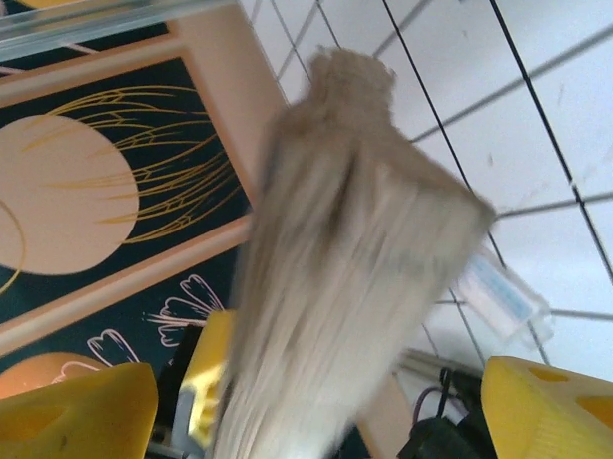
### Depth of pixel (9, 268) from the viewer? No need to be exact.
~23 inches

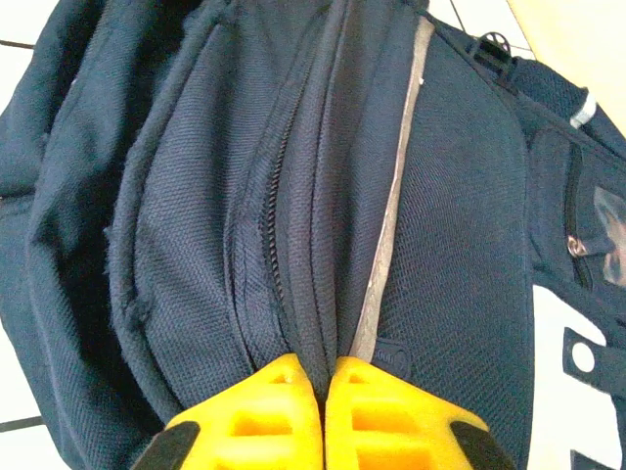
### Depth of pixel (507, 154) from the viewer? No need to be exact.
~8 inches

